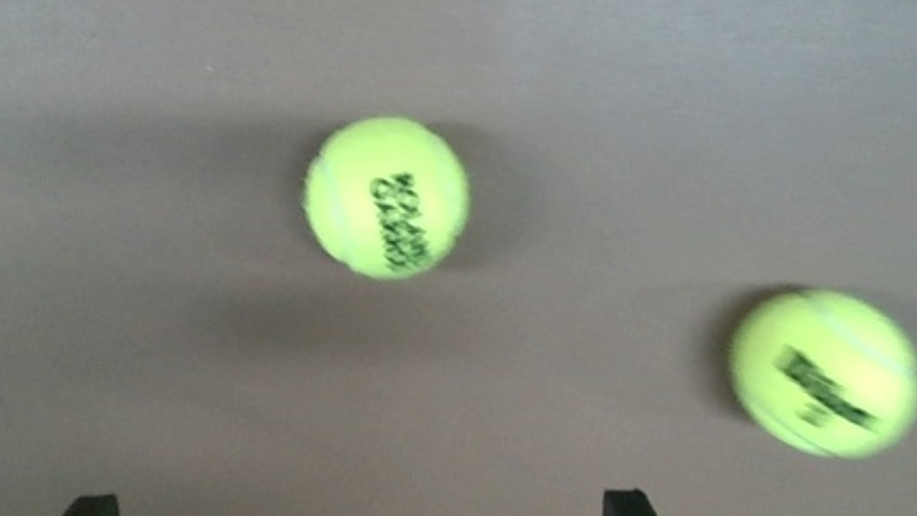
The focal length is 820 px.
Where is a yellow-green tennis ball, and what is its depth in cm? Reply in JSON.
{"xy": [822, 364], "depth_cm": 32.2}
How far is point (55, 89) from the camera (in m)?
0.384
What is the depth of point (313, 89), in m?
0.371
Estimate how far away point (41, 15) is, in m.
0.378
